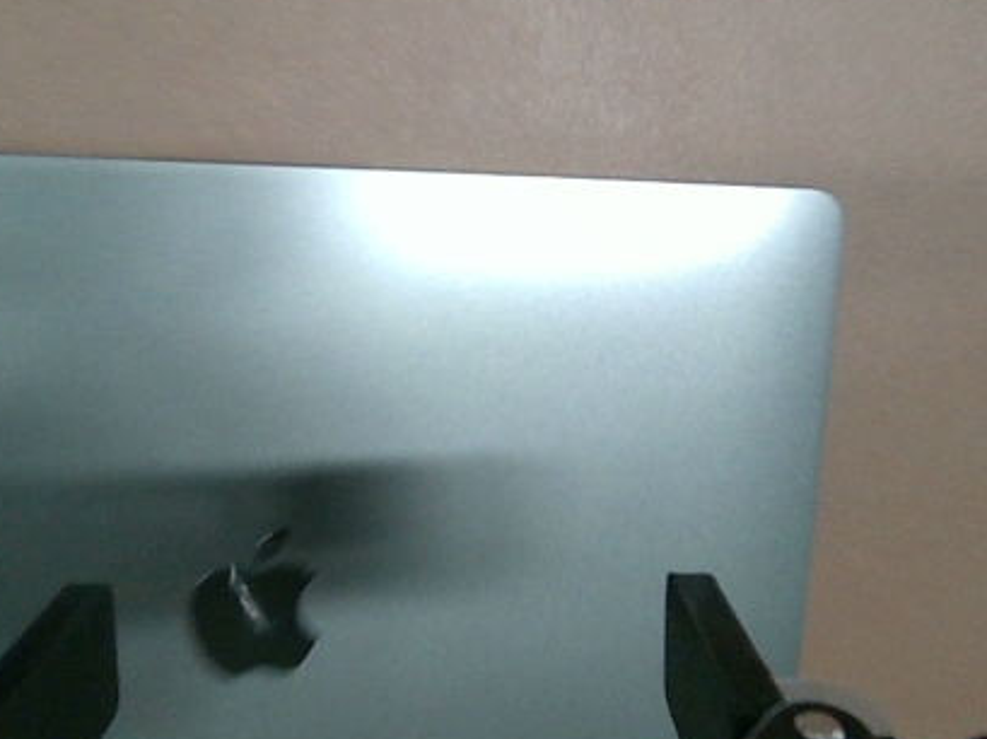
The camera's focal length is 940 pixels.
Operator: displacement to the logo located at (x=249, y=621), fingertip origin, gripper axes
A) right: 1.6 inches / up: 1.5 inches / forward: 2.6 inches B) left: 1.6 inches / down: 1.5 inches / forward: 2.6 inches C) left: 1.6 inches / up: 1.5 inches / forward: 2.6 inches D) right: 1.6 inches / down: 1.5 inches / forward: 2.6 inches
Robot: B)
